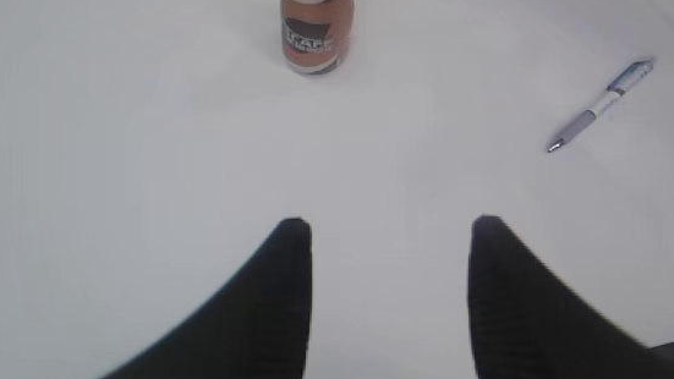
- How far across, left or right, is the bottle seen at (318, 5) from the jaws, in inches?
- Left by 1.9 in.
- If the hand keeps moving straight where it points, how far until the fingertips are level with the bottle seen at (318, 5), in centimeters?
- 32.6 cm.
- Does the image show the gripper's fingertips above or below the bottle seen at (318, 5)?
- Below.
